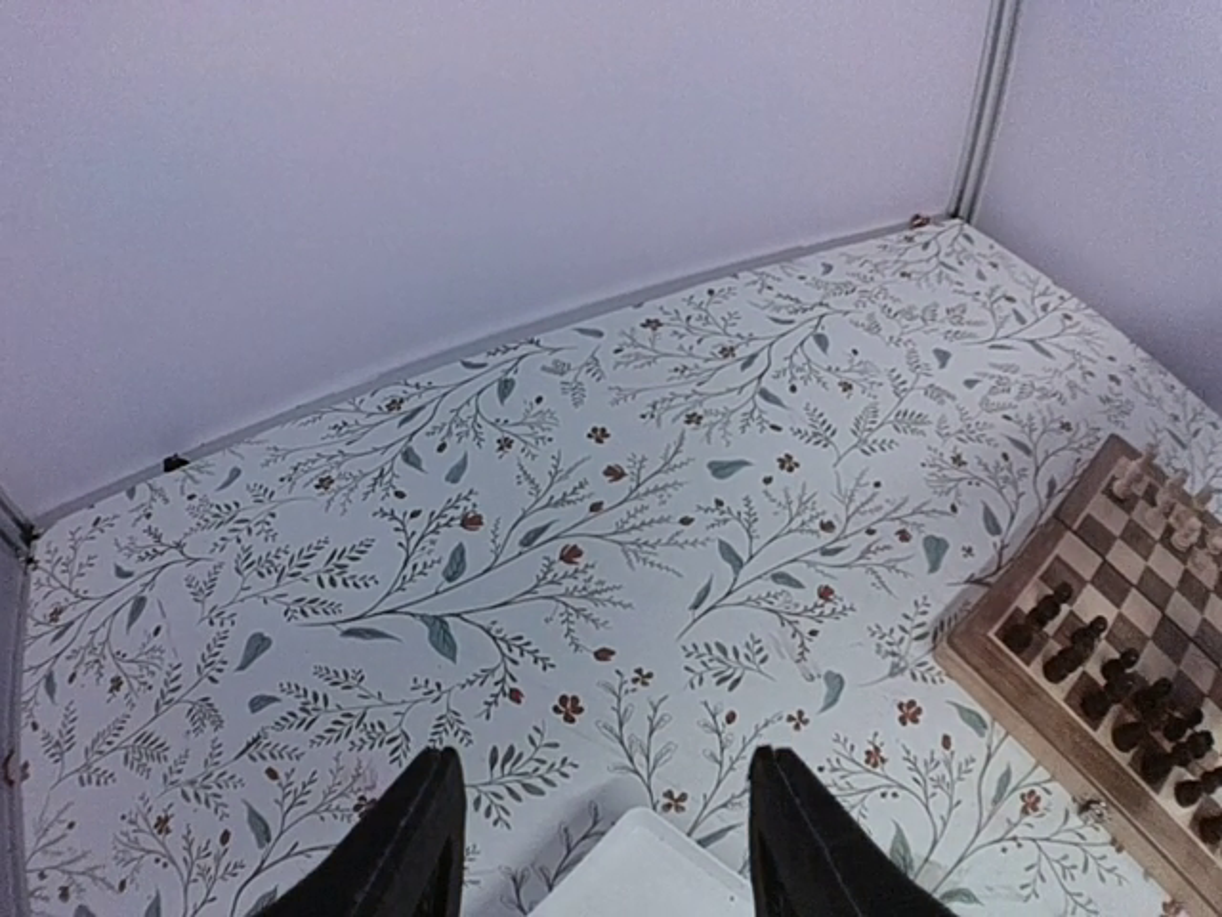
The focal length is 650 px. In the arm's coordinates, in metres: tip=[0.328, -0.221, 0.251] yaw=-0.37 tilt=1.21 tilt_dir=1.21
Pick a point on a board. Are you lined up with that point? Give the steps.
Board: at (1104, 545)
Going straight down, the gripper lands at: (615, 895)
Offset right in the image ≈ 0.347 m
Offset up in the image ≈ 0.175 m
Image right, in the arm's axes = (cos(yaw), sin(yaw)) = (cos(-0.37), sin(-0.37)) = (0.932, -0.362)
Image up, in the arm's axes = (-sin(yaw), cos(yaw)) = (0.362, 0.932)
Move = offset right × image right + offset up × image up = 0.347 × (0.932, -0.362) + 0.175 × (0.362, 0.932) = (0.387, 0.037) m
Target = tip + move = (0.328, -0.221) + (0.387, 0.037) = (0.715, -0.184) m
Length of the move = √(0.387² + 0.037²) = 0.389 m
Lined up (within 0.02 m)? 0.389 ≥ 0.02, so no
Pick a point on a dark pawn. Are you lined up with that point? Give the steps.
Dark pawn: at (1127, 736)
Going straight down, the gripper lands at: (615, 895)
Offset right in the image ≈ 0.297 m
Offset up in the image ≈ 0.038 m
Image right, in the arm's axes = (cos(yaw), sin(yaw)) = (cos(-0.37), sin(-0.37)) = (0.932, -0.362)
Image up, in the arm's axes = (-sin(yaw), cos(yaw)) = (0.362, 0.932)
Move = offset right × image right + offset up × image up = 0.297 × (0.932, -0.362) + 0.038 × (0.362, 0.932) = (0.291, -0.072) m
Target = tip + move = (0.328, -0.221) + (0.291, -0.072) = (0.619, -0.293) m
Length of the move = √(0.291² + (-0.072)²) = 0.300 m
Lined up (within 0.02 m)? 0.300 ≥ 0.02, so no
